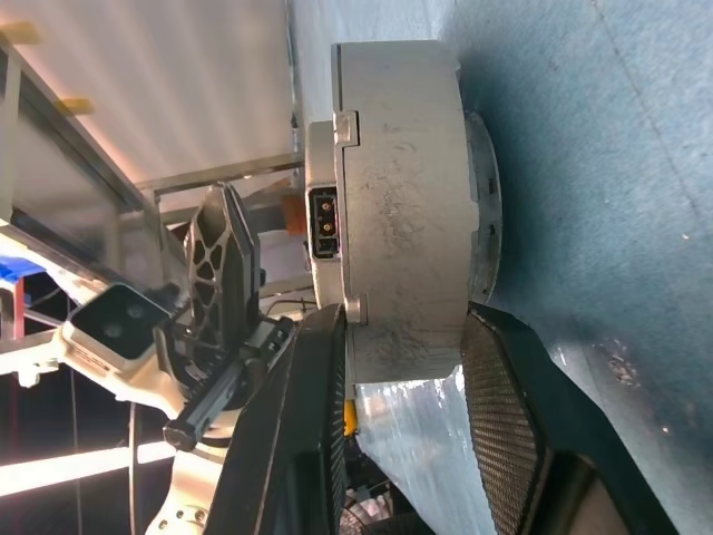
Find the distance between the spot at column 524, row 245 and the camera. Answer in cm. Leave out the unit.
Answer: 11.3
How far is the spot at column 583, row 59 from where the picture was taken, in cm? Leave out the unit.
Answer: 8.1
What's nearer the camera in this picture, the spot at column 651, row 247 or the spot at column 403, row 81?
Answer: spot at column 651, row 247
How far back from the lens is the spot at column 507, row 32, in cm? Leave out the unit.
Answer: 10.4
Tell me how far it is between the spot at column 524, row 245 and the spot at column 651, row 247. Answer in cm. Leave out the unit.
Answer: 3.9
